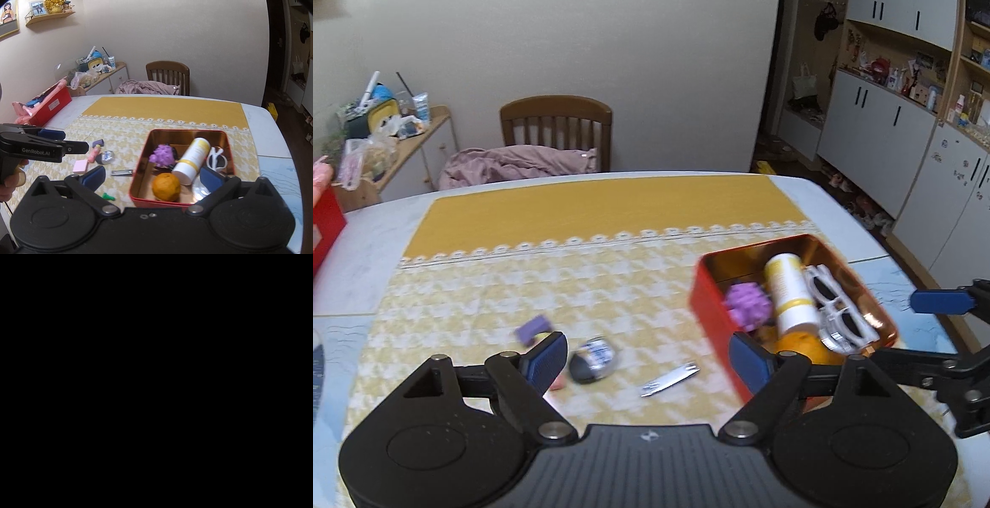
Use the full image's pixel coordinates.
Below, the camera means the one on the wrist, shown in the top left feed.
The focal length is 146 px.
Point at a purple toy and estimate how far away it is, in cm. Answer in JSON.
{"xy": [161, 155], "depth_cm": 29.9}
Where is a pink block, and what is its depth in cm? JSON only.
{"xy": [80, 166], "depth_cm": 35.6}
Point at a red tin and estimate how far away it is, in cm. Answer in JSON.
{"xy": [227, 149], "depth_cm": 27.7}
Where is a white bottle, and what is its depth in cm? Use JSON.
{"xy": [192, 161], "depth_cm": 27.3}
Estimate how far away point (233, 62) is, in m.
0.947
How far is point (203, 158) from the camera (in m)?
0.286
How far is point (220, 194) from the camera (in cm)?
6.6
